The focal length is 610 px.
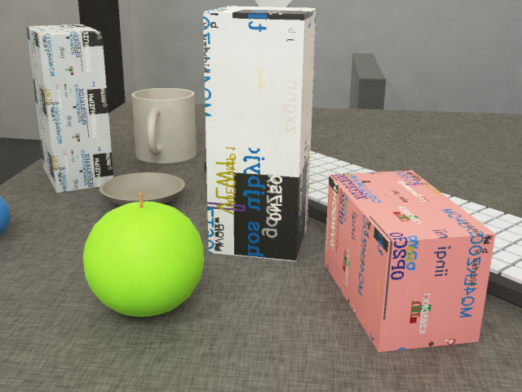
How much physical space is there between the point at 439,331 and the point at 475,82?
3206 millimetres

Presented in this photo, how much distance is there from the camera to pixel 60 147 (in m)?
0.63

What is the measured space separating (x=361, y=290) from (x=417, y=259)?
0.187ft

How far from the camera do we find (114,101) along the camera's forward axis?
3285 millimetres

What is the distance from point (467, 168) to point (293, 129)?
0.36 m

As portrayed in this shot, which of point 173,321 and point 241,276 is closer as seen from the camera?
point 173,321

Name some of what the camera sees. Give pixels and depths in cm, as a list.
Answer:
- bowl (143, 184): 65.1 cm

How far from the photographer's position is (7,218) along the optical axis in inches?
20.83

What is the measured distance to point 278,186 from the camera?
47.9cm

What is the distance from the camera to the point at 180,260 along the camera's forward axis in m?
0.39

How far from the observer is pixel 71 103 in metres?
0.62

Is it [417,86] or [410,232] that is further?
[417,86]

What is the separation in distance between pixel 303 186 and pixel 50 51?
0.955 feet

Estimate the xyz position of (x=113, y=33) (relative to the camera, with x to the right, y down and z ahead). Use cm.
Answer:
(-78.2, -86.5, 322.4)

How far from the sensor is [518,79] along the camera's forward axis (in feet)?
10.77

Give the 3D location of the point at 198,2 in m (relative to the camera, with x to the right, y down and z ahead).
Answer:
(-0.355, -1.097, 3.449)

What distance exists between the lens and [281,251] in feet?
1.64

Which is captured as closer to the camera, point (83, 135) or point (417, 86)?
point (83, 135)
